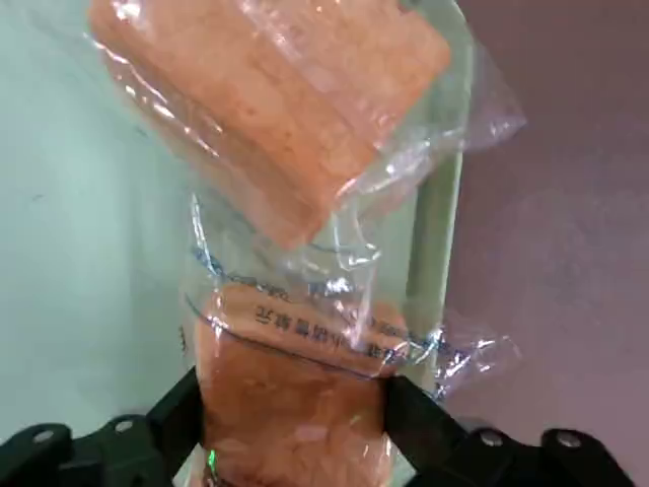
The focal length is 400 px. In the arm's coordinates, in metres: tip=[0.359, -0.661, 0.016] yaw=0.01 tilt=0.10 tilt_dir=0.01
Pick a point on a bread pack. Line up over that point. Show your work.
Bread pack: pixel (295, 407)
Going straight down, the gripper lands at: (305, 376)
Offset right in the picture ≈ -0.004 m
Offset up in the picture ≈ 0.008 m (measured in the arm's xy plane; from this camera angle, the point appears below the landing spot)
Picture right, in the arm's axes = (cos(yaw), sin(yaw)) = (cos(0.01), sin(0.01)) = (1.000, 0.010)
Picture up, in the arm's axes = (-sin(yaw), cos(yaw)) = (-0.010, 1.000)
Move = offset right · picture right + offset up · picture up = -0.004 · (1.000, 0.010) + 0.008 · (-0.010, 1.000) = (-0.004, 0.008) m
Target = tip + move = (0.359, -0.661) + (-0.004, 0.008) = (0.355, -0.653) m
Distance to move = √((-0.004)² + 0.008²) = 0.009 m
Lined up to begin with (within 0.02 m)? 0.009 < 0.02, so yes
